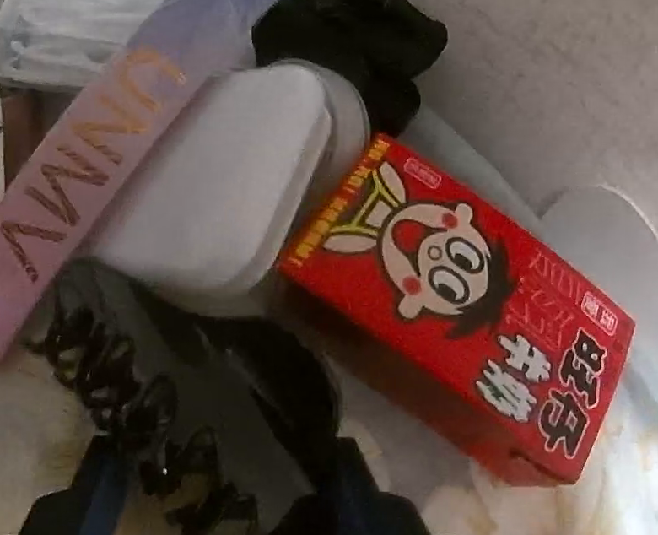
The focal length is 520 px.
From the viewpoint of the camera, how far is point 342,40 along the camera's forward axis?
14.2 cm

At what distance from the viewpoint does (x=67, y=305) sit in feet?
0.382

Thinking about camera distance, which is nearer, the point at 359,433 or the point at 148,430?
the point at 148,430

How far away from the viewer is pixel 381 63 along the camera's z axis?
14.6 centimetres

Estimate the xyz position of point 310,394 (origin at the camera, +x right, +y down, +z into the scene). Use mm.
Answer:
(-4, 28, 113)

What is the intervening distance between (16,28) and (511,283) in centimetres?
16.9

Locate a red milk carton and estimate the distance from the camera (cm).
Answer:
(457,324), 12.1 cm

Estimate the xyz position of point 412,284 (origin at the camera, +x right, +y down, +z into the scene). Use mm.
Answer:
(20, 4, 123)

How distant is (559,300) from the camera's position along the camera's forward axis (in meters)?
0.129

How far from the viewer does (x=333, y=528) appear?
0.325ft

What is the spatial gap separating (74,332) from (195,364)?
0.034 m

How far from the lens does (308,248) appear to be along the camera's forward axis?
12.1cm

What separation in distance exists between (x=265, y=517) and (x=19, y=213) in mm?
95

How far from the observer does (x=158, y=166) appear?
0.126 meters

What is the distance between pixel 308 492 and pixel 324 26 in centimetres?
12.4

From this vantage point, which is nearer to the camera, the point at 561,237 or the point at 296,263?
the point at 296,263

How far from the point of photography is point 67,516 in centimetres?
7.5

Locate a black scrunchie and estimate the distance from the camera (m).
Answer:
[347,22], 0.143 m
